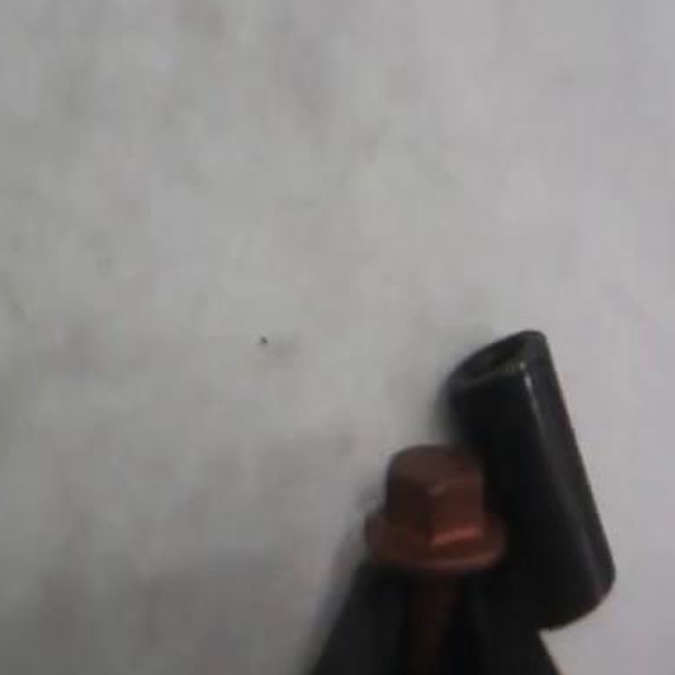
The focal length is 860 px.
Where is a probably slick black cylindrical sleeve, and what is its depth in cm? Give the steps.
Pixel: (528, 469)
Endpoints: (487, 345), (570, 622)
Apparent span = sqrt((570 - 487)^2 + (622 - 345)^2) = 289 px
Actual span: about 4.2 cm
Distance = focal length * actual span / apparent span = 860 * 4.2 / 289 = 12.5 cm
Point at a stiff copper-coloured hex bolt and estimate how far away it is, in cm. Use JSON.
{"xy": [437, 507], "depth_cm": 10.2}
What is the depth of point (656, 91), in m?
0.15
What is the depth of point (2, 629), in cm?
11.3
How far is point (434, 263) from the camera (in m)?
0.13
